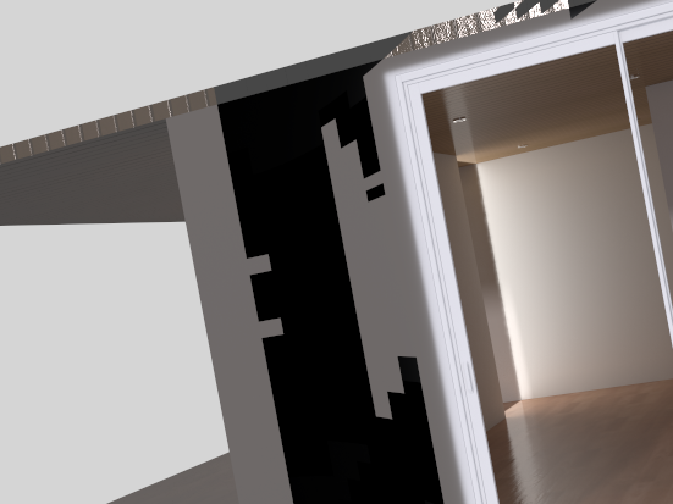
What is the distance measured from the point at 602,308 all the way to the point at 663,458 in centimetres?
437

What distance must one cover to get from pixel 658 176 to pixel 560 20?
6.42m

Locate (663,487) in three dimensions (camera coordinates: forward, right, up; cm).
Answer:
(649, 200, -144)

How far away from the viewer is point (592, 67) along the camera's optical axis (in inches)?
282

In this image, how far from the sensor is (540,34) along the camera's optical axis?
5362 millimetres

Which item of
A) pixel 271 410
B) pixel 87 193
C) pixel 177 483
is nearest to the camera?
pixel 271 410

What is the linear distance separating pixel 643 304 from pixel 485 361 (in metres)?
2.07

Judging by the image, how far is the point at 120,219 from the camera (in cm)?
1103

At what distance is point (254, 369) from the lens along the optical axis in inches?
240

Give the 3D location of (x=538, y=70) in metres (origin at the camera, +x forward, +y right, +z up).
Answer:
(6.88, 1.28, 1.16)

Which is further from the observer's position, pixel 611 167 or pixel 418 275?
pixel 611 167

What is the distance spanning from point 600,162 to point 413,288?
254 inches

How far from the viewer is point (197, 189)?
619 cm

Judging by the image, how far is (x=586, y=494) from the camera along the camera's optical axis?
6.70m

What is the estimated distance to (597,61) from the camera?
22.9 ft

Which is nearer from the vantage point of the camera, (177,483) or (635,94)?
(635,94)

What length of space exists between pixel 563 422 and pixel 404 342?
455cm

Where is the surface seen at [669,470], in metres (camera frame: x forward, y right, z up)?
(6.93, 2.18, -1.43)

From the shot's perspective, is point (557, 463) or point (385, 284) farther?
point (557, 463)

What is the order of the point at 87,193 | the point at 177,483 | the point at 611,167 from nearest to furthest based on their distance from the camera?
the point at 87,193, the point at 177,483, the point at 611,167

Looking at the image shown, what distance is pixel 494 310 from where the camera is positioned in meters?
12.1

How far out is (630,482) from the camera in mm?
6802

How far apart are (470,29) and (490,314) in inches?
273
